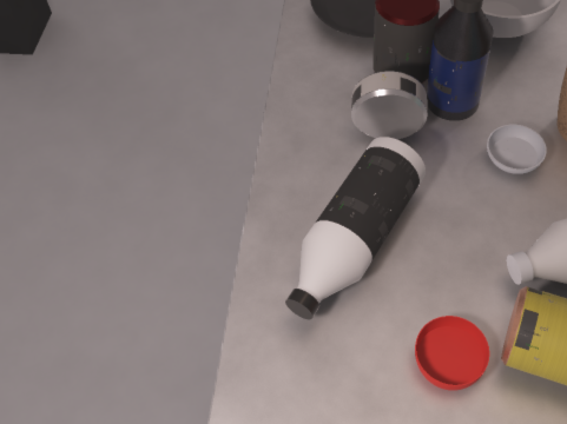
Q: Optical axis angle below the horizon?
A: 56°
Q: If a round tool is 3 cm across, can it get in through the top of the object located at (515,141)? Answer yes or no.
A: yes
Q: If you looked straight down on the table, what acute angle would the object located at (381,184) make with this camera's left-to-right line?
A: 58°
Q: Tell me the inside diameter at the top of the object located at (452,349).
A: 7 cm
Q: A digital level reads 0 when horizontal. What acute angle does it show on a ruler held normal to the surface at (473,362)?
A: 90°
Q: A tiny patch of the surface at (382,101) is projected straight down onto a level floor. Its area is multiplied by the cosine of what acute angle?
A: 90°
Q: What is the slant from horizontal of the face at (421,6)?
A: 0°
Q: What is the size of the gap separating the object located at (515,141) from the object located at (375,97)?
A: 7 cm
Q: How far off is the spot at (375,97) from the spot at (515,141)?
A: 18 cm
